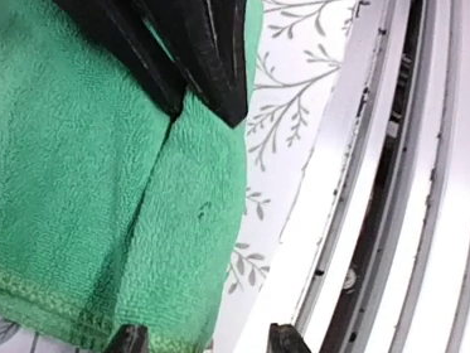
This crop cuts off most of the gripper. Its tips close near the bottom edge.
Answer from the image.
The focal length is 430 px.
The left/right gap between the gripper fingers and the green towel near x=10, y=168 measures 7 cm to the left.
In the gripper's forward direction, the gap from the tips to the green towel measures 6 cm.
